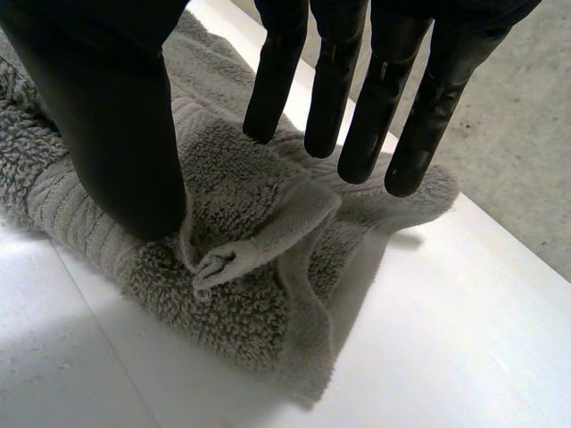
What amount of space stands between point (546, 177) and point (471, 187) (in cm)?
9.2

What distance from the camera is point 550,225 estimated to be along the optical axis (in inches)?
18.79

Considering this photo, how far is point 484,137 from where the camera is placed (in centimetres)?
50.8

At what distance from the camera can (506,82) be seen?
48.2 centimetres

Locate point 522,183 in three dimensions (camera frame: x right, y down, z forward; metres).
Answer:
(0.337, -0.039, 0.489)

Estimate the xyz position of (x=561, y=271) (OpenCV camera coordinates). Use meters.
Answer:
(0.383, 0.083, 0.477)

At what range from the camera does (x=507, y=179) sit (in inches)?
19.62

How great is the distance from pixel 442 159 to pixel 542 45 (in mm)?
186

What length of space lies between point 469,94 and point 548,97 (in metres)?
0.095

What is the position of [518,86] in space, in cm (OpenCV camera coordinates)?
(32.3, -17.0, 47.5)

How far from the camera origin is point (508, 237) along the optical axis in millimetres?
471

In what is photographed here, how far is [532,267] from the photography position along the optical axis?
0.432 metres

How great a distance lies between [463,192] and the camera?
0.531 metres

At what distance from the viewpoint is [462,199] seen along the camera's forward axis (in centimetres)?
50.4

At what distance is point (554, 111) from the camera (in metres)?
0.457

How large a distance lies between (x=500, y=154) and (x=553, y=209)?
100mm
